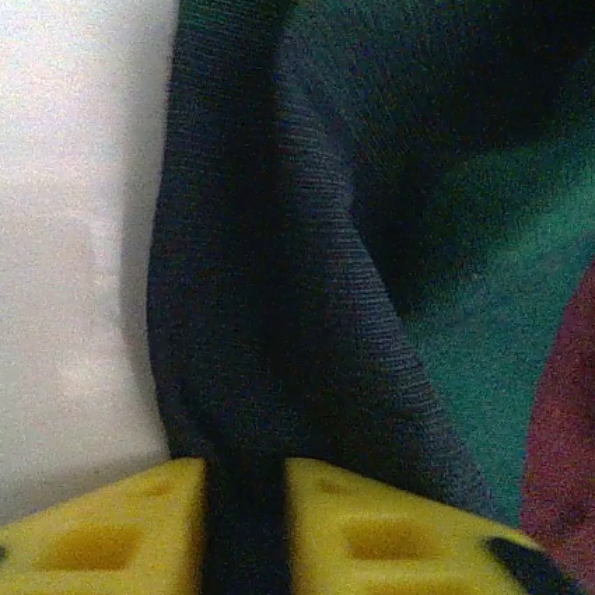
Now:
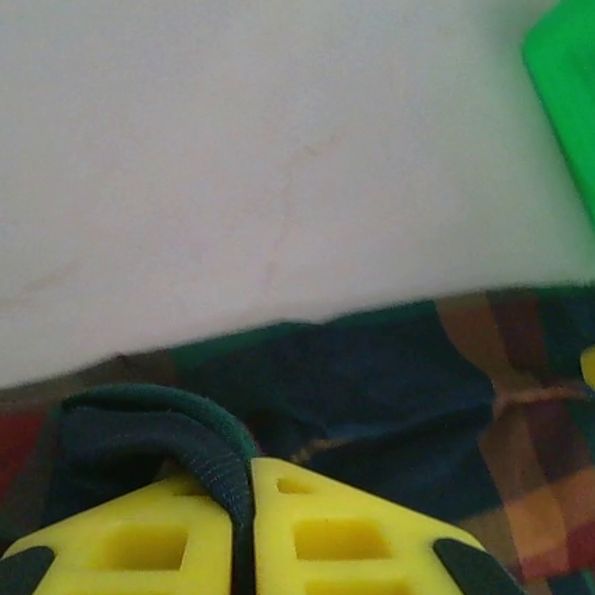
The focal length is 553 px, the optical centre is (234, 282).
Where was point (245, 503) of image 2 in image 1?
on the gripper
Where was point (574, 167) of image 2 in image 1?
out of view
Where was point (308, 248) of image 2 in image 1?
out of view
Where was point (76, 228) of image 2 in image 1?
out of view
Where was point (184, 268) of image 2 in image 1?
out of view
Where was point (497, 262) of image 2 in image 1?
out of view
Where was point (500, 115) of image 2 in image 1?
out of view
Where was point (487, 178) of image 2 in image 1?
out of view
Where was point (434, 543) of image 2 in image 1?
on the gripper
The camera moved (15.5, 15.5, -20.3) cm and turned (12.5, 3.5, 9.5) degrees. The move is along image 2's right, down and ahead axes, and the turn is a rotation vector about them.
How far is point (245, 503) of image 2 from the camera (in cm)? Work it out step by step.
Same point in image 1: it moves with the camera, so can't triangulate
Estimated depth: about 7.4 cm
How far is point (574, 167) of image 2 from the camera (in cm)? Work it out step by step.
Same point in image 1: out of view, so can't triangulate
Estimated depth: about 51.2 cm
